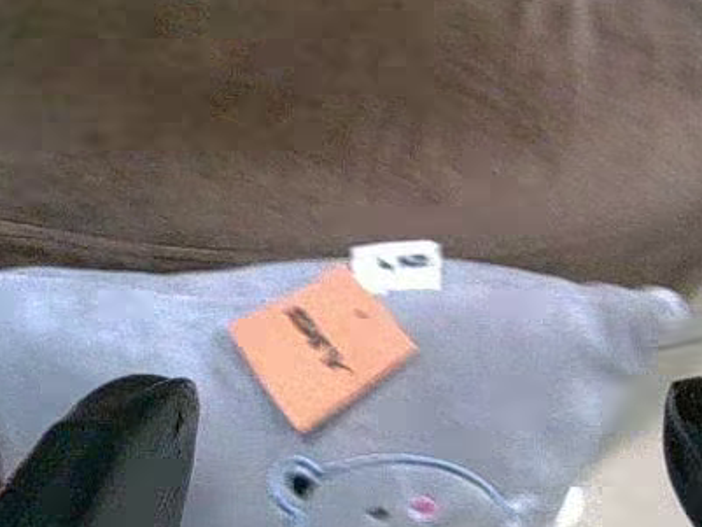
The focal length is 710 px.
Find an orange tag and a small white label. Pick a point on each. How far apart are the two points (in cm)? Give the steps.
Orange tag: pixel (326, 342), depth ≈ 23.1 cm
Small white label: pixel (391, 267), depth ≈ 24.4 cm
Gap across the image ≈ 3.4 cm
Depth gap = 24.4 − 23.1 = 1.3 cm
Distance = √(gap across the image² + depth gap²) = √(3.4² + 1.3²) = 3.6 cm
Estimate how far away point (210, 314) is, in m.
0.235
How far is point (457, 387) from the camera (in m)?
0.243
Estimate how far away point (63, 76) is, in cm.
29.5
